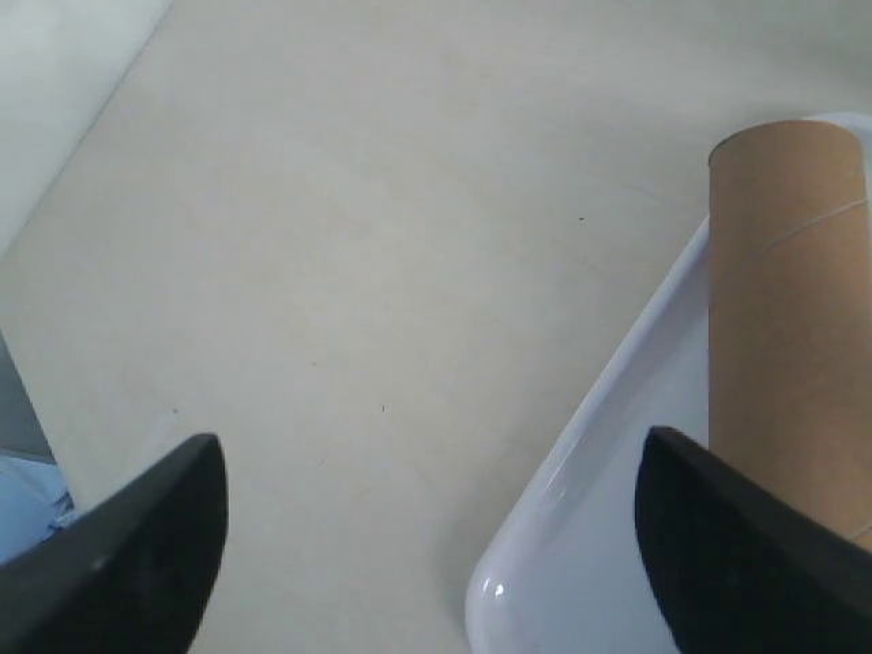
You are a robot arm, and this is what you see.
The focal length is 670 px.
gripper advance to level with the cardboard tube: 11.3 centimetres
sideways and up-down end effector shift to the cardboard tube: right 11.9 centimetres, up 0.7 centimetres
